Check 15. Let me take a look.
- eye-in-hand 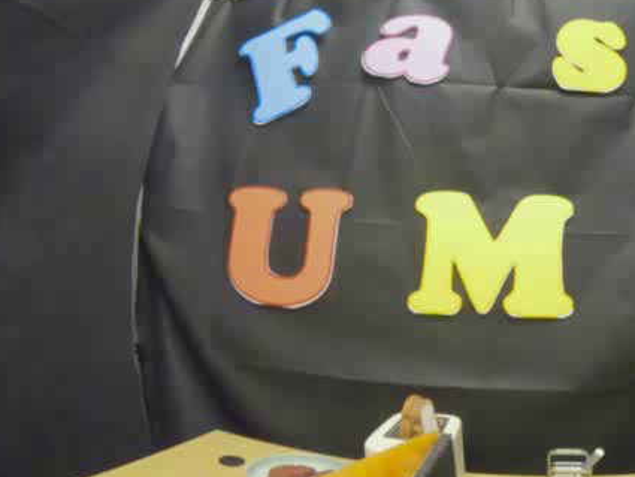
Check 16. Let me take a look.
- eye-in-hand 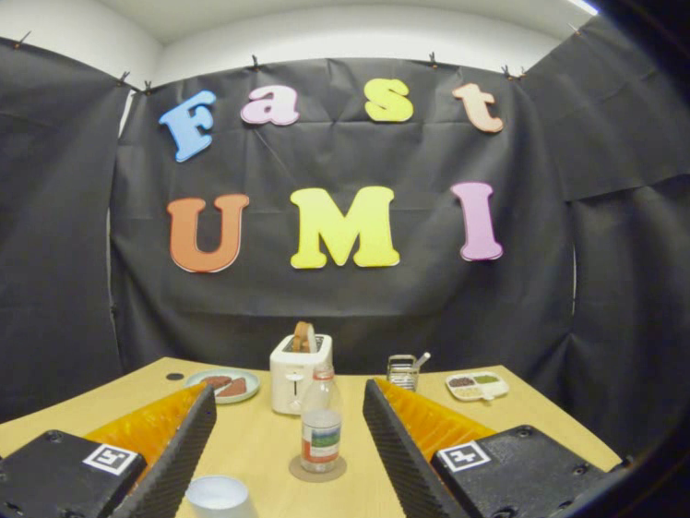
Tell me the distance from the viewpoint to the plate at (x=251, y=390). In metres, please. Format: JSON {"estimate_m": 0.66}
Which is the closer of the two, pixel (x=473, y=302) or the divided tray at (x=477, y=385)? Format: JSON {"estimate": "divided tray at (x=477, y=385)"}
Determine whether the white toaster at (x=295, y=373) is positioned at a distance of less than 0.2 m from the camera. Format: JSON {"estimate": false}
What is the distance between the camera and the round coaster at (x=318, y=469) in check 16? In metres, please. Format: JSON {"estimate_m": 0.37}
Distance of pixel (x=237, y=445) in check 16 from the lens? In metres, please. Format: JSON {"estimate_m": 0.45}
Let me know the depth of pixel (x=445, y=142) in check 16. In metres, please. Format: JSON {"estimate_m": 1.03}
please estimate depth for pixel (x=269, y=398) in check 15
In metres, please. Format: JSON {"estimate_m": 1.13}
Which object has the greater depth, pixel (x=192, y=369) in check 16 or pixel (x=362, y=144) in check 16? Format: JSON {"estimate": "pixel (x=362, y=144) in check 16"}
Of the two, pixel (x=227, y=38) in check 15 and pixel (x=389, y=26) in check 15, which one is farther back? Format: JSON {"estimate": "pixel (x=227, y=38) in check 15"}
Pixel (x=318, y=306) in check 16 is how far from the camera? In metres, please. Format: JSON {"estimate_m": 0.95}
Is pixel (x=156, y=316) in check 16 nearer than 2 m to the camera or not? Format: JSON {"estimate": true}
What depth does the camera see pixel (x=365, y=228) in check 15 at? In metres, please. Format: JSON {"estimate_m": 1.14}
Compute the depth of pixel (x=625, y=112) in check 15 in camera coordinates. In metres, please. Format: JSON {"estimate_m": 0.97}
